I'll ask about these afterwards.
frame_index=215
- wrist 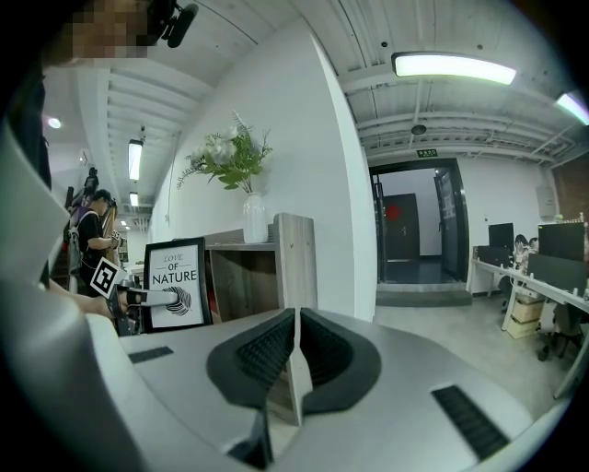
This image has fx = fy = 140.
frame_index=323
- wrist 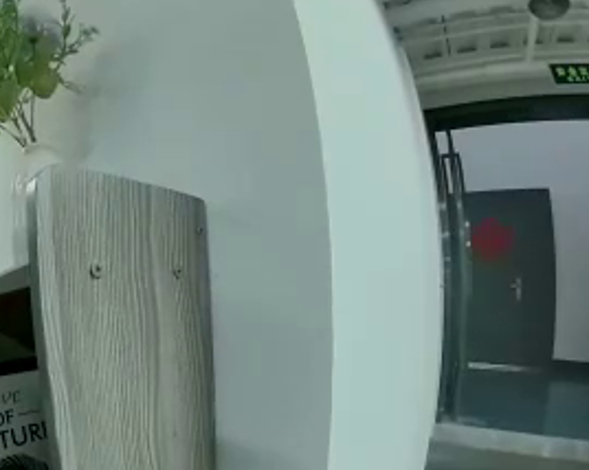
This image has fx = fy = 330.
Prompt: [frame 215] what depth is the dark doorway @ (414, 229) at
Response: roughly 2489 mm

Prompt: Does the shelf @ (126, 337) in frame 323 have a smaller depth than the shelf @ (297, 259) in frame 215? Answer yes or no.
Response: yes

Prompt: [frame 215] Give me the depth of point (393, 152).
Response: roughly 1904 mm

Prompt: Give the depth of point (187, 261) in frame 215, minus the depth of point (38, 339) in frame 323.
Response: 146 mm

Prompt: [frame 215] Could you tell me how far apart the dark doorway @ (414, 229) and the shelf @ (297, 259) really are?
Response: roughly 3374 mm

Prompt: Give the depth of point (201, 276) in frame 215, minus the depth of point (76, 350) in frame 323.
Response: 138 mm

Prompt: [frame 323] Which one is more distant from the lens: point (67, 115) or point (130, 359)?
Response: point (67, 115)

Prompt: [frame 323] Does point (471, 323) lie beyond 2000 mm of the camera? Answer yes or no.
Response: yes

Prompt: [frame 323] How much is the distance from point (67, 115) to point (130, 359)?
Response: roughly 350 mm

